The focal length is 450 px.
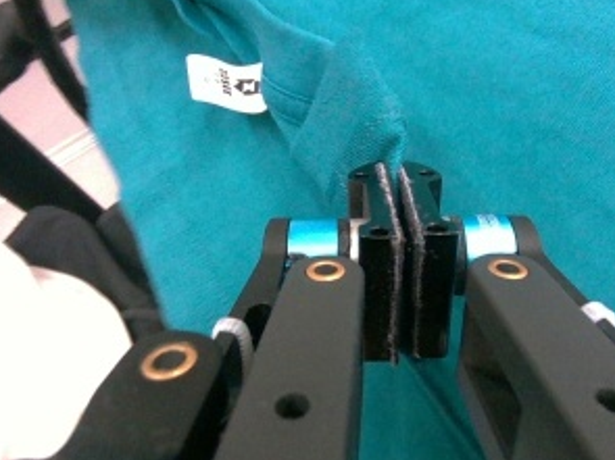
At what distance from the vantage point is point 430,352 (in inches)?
3.73

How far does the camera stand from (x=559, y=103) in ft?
0.468

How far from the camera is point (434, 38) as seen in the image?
0.558 ft

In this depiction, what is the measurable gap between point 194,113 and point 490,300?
16.8 centimetres

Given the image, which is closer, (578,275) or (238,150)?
(578,275)

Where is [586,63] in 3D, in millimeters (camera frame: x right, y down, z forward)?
(95, -57, 144)

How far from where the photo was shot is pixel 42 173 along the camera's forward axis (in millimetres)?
442

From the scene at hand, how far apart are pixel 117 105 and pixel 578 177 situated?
0.658 feet

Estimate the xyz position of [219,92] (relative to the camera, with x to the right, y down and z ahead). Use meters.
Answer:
(-0.035, -0.056, 0.189)

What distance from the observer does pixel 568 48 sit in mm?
148

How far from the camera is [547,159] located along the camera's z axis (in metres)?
0.139

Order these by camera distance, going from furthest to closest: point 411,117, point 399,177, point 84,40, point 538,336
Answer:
point 84,40 > point 411,117 > point 399,177 > point 538,336

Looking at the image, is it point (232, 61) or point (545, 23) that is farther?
point (232, 61)

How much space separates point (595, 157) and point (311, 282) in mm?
111

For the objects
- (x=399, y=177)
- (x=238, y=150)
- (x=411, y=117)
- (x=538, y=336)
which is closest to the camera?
(x=538, y=336)

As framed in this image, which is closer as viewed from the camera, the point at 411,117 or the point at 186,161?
the point at 411,117

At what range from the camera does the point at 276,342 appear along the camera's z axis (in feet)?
0.203

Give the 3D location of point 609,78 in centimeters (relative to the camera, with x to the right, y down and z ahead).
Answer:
(10.0, -5.1, 13.9)

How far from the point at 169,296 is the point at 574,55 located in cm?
16.7

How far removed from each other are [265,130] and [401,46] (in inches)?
2.50

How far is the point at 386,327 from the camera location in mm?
94

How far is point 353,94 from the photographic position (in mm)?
144

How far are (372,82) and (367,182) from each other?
45 mm
